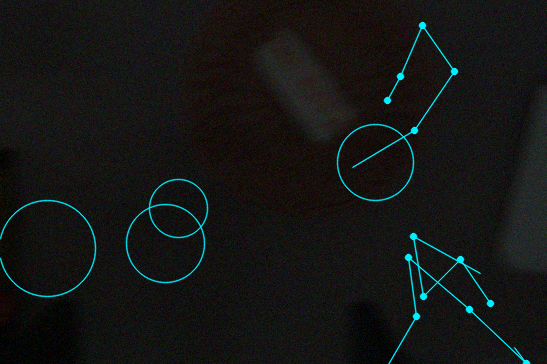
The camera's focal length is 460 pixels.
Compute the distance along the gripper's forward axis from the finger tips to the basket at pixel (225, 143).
0.425 metres
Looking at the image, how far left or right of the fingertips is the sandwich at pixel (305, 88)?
Right by 0.070 metres
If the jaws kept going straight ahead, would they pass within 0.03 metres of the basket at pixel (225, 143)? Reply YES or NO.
YES
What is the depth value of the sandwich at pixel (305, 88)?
0.483 metres
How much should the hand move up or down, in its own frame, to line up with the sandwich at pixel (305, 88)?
Up by 0.073 metres
